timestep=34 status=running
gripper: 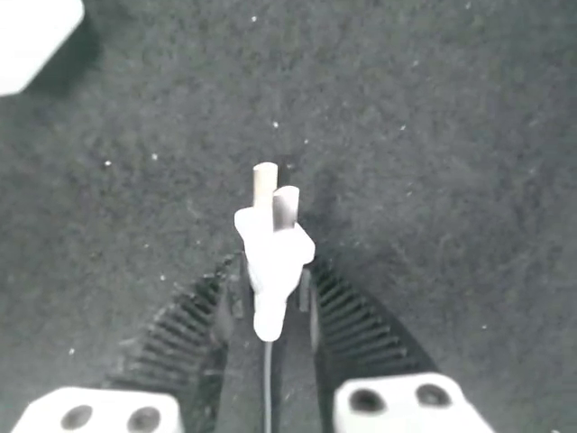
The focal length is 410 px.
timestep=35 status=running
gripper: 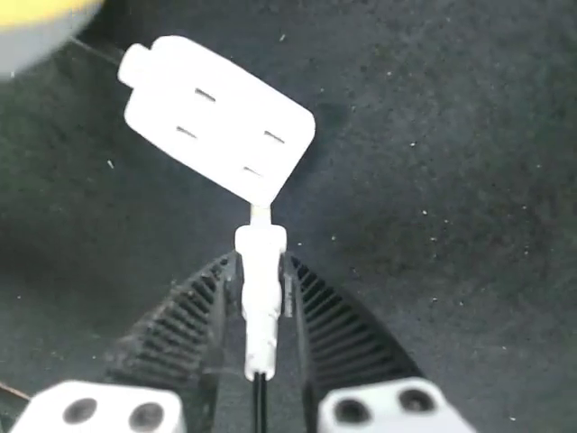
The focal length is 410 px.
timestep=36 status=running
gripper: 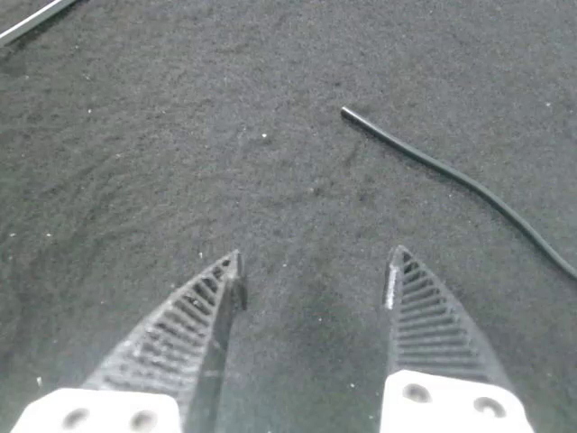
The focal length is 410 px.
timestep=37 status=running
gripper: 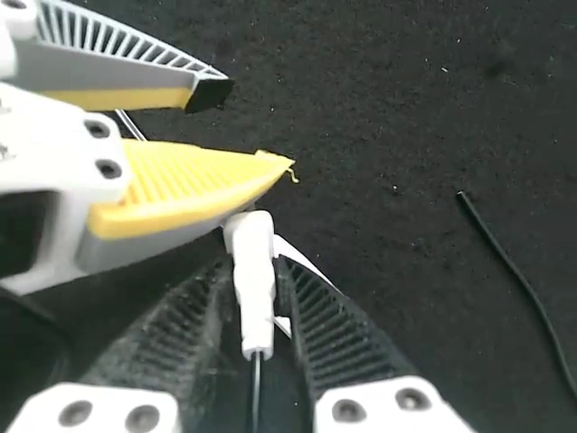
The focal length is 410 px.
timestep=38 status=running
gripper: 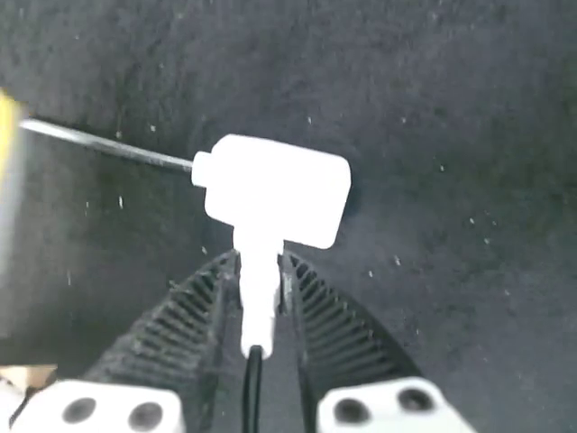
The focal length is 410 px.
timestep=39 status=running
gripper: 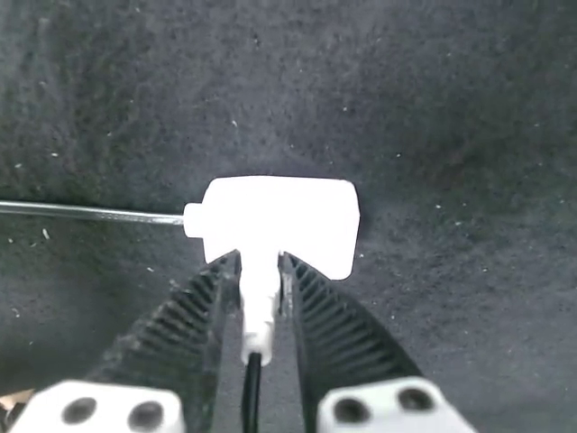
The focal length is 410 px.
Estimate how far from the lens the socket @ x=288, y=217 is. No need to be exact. 5 inches
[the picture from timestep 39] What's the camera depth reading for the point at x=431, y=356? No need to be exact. 7 inches
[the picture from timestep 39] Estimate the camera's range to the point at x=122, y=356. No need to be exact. 3 inches
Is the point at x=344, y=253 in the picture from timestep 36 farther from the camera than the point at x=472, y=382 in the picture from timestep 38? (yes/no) no
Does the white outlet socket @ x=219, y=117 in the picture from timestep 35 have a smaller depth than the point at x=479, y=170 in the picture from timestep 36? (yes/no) yes
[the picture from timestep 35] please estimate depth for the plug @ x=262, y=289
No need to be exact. 5 inches
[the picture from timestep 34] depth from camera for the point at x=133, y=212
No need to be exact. 4 inches
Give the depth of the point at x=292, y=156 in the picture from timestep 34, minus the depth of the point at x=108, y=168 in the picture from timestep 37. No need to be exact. 1 inch
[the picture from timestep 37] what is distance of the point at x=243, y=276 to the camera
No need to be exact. 4 inches
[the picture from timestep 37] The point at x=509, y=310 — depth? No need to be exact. 8 inches
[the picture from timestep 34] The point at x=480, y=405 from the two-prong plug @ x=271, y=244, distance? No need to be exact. 4 inches
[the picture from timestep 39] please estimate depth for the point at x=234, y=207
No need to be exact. 5 inches
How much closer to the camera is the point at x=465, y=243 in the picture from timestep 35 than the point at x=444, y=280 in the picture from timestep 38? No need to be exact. 1 inch
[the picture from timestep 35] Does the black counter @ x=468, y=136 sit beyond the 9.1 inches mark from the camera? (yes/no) no
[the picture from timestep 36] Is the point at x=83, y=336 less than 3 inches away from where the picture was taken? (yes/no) no
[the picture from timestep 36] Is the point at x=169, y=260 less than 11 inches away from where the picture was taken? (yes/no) yes
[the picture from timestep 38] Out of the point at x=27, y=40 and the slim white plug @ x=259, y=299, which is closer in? the slim white plug @ x=259, y=299
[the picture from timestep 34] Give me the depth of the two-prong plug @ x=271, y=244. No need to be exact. 4 inches
